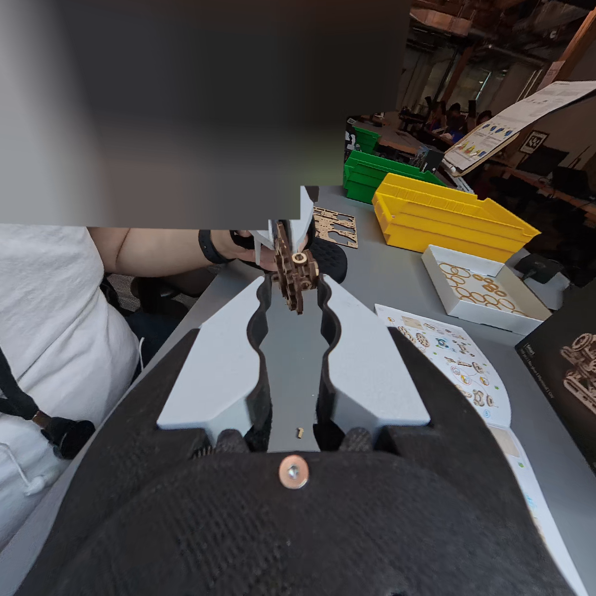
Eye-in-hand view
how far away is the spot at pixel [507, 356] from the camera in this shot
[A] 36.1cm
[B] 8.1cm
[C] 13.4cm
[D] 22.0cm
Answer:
A
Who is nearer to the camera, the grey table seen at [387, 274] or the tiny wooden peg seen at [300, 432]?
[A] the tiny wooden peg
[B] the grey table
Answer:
A
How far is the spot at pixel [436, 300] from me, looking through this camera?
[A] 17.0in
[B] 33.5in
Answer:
A
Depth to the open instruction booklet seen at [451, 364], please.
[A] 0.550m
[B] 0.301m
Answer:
B
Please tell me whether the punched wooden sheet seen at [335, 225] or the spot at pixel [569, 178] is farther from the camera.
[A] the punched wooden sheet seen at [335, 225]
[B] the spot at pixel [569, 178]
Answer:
B
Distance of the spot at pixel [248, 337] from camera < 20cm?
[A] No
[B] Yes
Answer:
B
